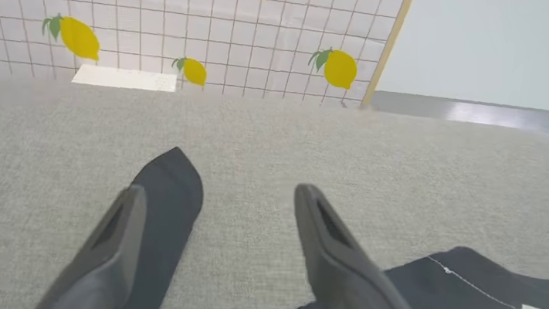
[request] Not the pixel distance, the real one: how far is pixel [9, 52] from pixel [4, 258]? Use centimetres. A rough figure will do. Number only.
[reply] 74
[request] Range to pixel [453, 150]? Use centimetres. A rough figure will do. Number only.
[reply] 36
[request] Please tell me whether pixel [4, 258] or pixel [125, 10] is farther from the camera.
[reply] pixel [125, 10]
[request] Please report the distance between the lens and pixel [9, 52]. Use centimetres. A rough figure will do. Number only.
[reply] 73
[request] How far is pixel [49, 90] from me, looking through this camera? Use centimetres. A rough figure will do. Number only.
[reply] 32
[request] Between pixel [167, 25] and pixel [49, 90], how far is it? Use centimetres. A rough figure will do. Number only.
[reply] 48
